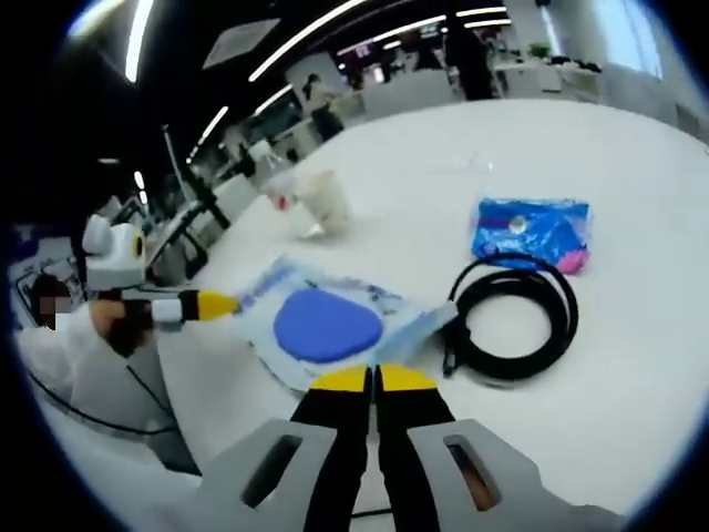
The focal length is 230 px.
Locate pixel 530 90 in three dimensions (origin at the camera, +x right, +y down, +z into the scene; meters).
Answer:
(1.899, -1.968, 1.678)

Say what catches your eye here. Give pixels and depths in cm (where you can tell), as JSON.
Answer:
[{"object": "small blue packet", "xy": [532, 233], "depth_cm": 19.3}, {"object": "coiled black cable", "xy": [515, 316]}, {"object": "pack", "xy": [327, 327], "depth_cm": 18.5}, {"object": "bottle", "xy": [277, 183], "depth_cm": 32.4}]

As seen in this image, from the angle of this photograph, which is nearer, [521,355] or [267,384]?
[521,355]

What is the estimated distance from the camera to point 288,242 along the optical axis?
0.418 m

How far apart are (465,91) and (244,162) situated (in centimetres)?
446.5

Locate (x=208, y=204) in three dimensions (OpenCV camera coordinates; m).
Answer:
(-0.573, -0.200, 0.697)

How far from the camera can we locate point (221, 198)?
67.91 inches

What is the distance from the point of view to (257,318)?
224 millimetres

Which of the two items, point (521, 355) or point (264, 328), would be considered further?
point (264, 328)

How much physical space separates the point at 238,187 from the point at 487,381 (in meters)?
2.245

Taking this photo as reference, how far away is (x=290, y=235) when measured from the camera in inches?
16.92

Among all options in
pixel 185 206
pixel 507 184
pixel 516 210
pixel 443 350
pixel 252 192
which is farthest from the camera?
pixel 252 192

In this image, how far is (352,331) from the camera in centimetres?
17.4

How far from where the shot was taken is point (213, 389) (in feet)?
0.762

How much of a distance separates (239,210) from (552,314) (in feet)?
7.373

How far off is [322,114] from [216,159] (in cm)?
275.1

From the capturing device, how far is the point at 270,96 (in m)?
3.669

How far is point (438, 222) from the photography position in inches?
11.20
